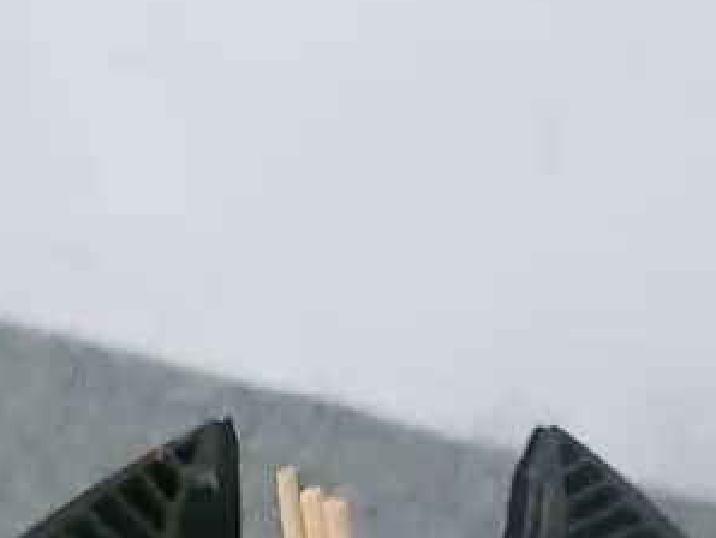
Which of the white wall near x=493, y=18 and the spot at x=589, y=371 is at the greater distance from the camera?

spot at x=589, y=371

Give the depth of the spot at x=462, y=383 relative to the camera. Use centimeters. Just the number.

52.8

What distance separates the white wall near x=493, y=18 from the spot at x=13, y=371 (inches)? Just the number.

13.6

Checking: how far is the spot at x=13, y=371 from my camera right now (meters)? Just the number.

0.599

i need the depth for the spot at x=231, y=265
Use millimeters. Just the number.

551

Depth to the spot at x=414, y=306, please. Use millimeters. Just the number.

514

